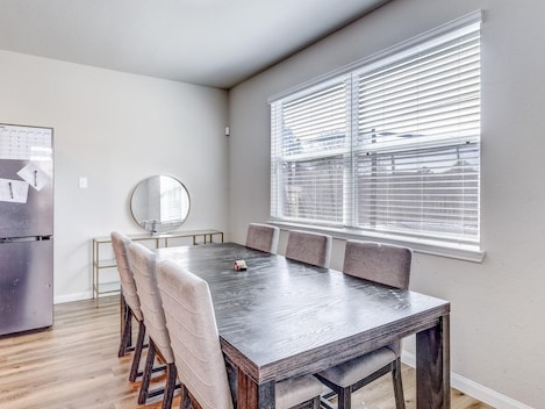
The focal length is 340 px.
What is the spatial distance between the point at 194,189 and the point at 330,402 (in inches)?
126

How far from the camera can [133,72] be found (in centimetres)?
402

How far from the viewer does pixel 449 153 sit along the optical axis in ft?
7.05

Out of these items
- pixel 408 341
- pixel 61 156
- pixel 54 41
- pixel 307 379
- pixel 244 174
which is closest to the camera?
pixel 307 379

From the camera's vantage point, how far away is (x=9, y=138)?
2884 mm

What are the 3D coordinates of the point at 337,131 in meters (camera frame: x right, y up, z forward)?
(0.58, 0.65, 3.01)

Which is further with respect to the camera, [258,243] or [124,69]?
[124,69]

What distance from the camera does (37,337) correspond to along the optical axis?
2.94 m

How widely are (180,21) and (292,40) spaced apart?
3.26 ft

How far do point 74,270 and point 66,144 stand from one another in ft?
4.48

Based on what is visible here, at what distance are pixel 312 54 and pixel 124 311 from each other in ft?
8.99

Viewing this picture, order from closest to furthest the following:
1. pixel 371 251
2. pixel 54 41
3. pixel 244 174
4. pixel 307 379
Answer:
pixel 307 379
pixel 371 251
pixel 54 41
pixel 244 174

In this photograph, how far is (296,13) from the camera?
2.62 metres

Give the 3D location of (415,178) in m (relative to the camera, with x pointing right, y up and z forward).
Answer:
(0.99, 0.18, 2.35)

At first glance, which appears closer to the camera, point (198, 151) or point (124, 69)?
point (124, 69)

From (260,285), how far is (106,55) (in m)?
3.05

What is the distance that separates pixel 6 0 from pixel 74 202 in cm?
198

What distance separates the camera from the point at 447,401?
1457 mm

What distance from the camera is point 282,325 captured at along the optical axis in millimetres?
1274

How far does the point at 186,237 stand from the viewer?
434cm

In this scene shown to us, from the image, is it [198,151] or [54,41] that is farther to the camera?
[198,151]

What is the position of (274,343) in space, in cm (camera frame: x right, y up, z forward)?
(1, -45, 114)

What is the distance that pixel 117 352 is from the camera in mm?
2623
